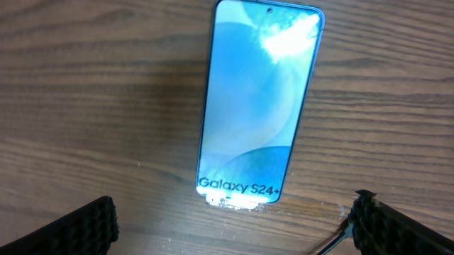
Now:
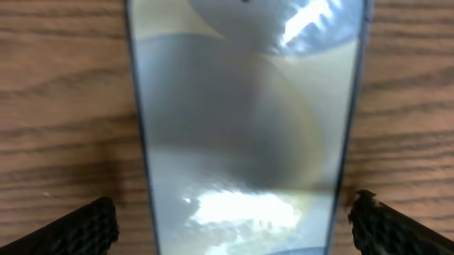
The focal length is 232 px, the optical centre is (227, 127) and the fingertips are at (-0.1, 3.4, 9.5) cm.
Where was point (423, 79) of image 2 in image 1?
[347, 63]
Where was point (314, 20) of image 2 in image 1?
[297, 27]
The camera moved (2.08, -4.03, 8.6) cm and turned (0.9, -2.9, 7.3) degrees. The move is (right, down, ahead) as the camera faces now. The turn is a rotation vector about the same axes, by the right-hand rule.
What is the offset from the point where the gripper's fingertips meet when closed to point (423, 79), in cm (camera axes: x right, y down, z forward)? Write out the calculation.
In image 1: (347, 63)
Lens distortion: small
With the camera's turn undone = (347, 63) rotated by (-0.9, 2.9, -7.3) degrees = (352, 49)
Parallax in x = 352 - 423 = -71 px
Pixels from centre = 352 - 227 = 125 px
Depth = (focal length * move right - pixels from centre * move ahead) / parallax = (232 * 2.08 - 125 * 8.6) / (-71) = (482.56 - 1075) / (-71) = -592.44 / (-71) = 8.3 cm
Right of the camera = (x - centre x) * depth / focal length = (423 - 227) * 8.3 / 232 = 7.0 cm
Down from the camera = (y - centre y) * depth / focal length = (79 - 127) * 8.3 / 232 = -1.7 cm
From the fingertips = (right, down, depth) - fingertips = (7.0, -1.7, 8.3) - (-0.1, 3.4, 9.5) = (7.1, -5.1, -1.2) cm
Would the fingertips close on that exact spot? no
